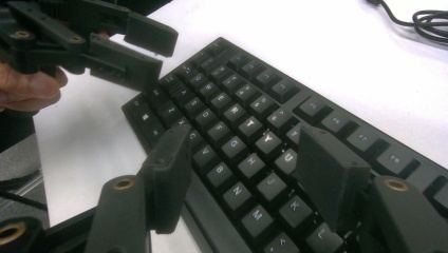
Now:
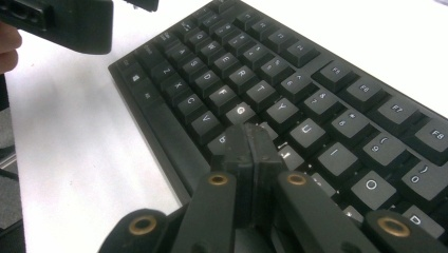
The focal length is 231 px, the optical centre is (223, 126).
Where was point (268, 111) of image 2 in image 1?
[257, 143]
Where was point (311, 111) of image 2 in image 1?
[292, 142]
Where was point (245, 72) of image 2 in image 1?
[237, 109]
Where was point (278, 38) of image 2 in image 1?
[264, 78]
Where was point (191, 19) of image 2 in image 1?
[191, 62]
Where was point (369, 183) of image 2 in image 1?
hidden
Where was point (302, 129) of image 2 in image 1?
[285, 157]
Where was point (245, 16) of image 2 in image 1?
[237, 58]
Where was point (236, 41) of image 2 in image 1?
[229, 81]
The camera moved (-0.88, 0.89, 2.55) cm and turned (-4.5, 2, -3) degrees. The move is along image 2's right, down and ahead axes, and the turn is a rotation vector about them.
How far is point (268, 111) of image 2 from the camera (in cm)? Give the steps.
In image 1: (257, 143)
Lens distortion: small
With the camera's turn undone = (257, 143) rotated by (4.5, -2, 3) degrees = (248, 126)
Shift in x = 248 − 268 = -20 px
Pixels from centre = 248 − 223 = 25 px
Depth = (focal length × move right − pixels from centre × move ahead) ÷ shift = (231 × (-0.88) − 25 × 2.55) ÷ (-20) = (-203.28 − 63.75) ÷ (-20) = -267.03 ÷ (-20) = 13.4 cm
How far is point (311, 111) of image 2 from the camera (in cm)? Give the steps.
In image 1: (292, 142)
Lens distortion: small
With the camera's turn undone = (292, 142) rotated by (4.5, -2, 3) degrees = (283, 127)
Shift in x = 283 − 311 = -28 px
Pixels from centre = 283 − 223 = 60 px
Depth = (focal length × move right − pixels from centre × move ahead) ÷ shift = (231 × (-0.88) − 60 × 2.55) ÷ (-28) = (-203.28 − 153) ÷ (-28) = -356.28 ÷ (-28) = 12.7 cm
